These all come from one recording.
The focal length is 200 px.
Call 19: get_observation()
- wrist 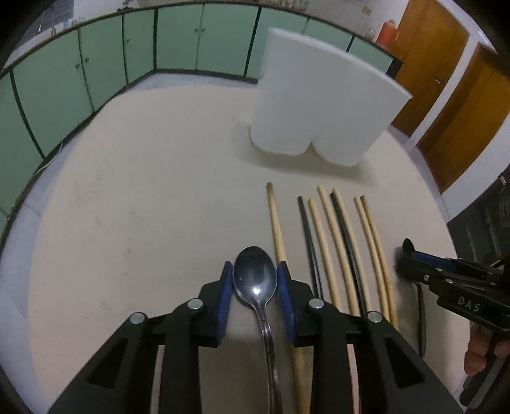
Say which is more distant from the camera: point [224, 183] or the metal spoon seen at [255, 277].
point [224, 183]
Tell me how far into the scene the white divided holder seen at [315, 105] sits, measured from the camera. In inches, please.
approximately 5.6 inches
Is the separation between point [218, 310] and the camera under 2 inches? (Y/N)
N
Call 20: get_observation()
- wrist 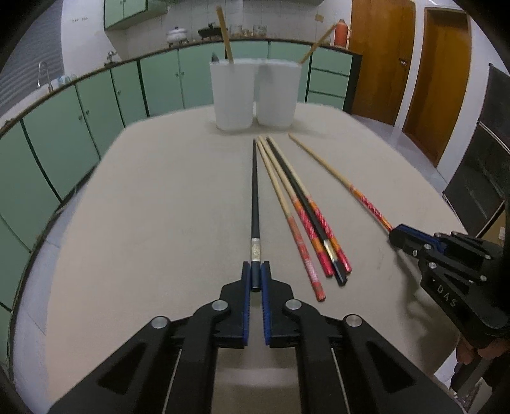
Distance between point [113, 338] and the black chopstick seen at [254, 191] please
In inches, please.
approximately 7.5 inches
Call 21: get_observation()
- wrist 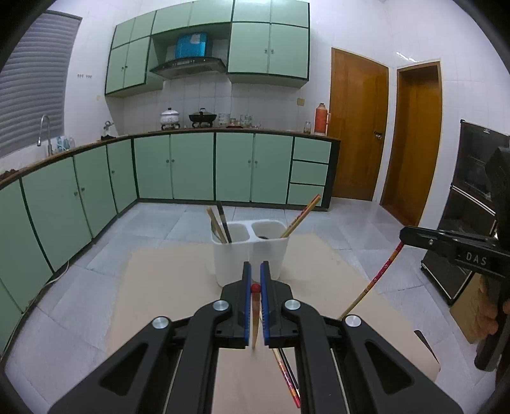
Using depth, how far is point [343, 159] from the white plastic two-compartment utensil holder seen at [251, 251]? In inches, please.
approximately 91.7 inches
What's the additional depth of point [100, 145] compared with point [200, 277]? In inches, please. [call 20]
approximately 38.2 inches
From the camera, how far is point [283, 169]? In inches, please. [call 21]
approximately 71.0 inches
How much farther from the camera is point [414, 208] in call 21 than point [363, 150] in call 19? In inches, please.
62.4 inches
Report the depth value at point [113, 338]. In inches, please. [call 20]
approximately 3.9 inches
